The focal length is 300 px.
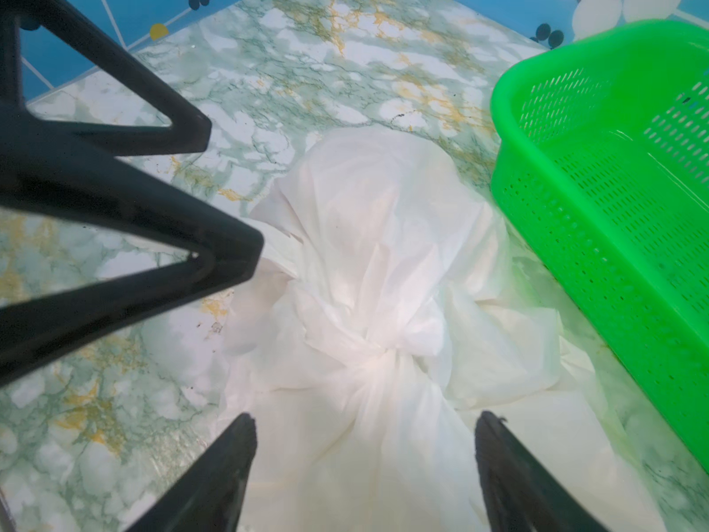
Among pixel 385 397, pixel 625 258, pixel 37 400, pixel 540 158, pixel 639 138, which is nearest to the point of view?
pixel 385 397

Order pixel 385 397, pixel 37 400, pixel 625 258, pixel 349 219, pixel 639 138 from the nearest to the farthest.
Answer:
pixel 385 397 < pixel 349 219 < pixel 625 258 < pixel 37 400 < pixel 639 138

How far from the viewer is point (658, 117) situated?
30.5cm

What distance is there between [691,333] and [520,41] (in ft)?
1.408

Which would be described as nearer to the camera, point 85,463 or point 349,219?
point 349,219

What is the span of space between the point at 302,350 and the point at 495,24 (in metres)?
0.532

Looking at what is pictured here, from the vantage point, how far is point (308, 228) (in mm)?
155

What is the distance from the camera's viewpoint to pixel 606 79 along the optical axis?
11.22 inches

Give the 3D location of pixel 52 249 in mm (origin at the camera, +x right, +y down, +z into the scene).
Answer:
(-272, -14, 276)

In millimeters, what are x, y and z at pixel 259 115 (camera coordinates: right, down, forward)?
(-110, -166, 348)

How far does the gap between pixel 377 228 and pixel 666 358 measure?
0.219 m

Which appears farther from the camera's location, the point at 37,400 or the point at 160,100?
the point at 37,400

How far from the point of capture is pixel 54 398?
0.229m

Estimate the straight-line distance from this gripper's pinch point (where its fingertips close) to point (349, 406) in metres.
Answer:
0.025

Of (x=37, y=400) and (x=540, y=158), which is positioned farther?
(x=37, y=400)

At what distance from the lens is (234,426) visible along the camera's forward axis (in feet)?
0.279

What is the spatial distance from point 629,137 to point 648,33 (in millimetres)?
101

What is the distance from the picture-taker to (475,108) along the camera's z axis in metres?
0.355

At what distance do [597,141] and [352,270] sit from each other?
0.369m

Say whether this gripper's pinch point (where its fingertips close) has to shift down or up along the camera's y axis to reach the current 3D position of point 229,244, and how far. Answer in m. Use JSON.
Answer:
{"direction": "up", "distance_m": 0.053}

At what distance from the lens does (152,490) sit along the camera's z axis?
207mm

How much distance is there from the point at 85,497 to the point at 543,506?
0.276 meters

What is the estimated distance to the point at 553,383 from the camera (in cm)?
14.3

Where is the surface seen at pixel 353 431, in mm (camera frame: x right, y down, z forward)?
(0, 61, 118)

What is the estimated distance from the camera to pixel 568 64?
24.8 centimetres

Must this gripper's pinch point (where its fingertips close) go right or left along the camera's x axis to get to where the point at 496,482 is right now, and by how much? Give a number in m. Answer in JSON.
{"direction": "right", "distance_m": 0.038}

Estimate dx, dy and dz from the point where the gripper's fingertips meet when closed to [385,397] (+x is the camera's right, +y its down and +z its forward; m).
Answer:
(0.010, 0.000, 0.022)
